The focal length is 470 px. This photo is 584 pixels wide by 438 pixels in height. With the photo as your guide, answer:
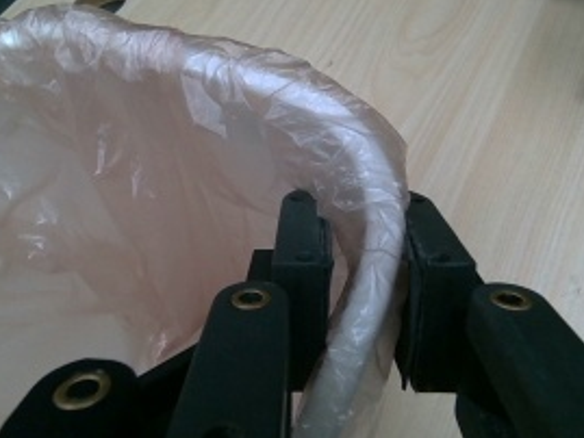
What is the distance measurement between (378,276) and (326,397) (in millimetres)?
21

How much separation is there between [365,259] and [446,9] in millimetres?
292

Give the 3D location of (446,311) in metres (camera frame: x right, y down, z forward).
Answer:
(0.025, 0.015, 0.076)

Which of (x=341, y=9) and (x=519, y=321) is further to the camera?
(x=341, y=9)

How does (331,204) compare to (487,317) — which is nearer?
(487,317)

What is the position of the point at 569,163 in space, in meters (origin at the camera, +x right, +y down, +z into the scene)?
(0.149, -0.030, 0.244)

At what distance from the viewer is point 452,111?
0.274 meters

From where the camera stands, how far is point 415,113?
0.913ft

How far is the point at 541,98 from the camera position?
0.266 metres

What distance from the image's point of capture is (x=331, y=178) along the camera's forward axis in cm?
9.1

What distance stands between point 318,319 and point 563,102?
253mm

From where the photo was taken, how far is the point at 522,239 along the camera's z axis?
0.231 metres

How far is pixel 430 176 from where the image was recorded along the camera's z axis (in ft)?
0.842

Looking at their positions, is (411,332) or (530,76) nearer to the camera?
(411,332)

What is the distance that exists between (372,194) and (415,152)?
194 millimetres

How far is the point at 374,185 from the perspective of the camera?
8.4 cm

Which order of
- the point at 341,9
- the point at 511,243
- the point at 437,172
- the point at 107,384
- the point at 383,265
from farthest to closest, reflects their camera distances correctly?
1. the point at 341,9
2. the point at 437,172
3. the point at 511,243
4. the point at 383,265
5. the point at 107,384

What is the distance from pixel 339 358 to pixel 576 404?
0.109 feet

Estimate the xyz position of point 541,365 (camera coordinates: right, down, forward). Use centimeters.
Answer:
(3.0, 1.8, 5.6)

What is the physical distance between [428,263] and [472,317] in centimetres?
1.0

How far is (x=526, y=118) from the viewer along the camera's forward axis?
10.33 inches

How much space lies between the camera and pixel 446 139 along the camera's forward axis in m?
0.266

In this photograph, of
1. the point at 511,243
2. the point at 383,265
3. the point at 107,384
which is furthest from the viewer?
the point at 511,243
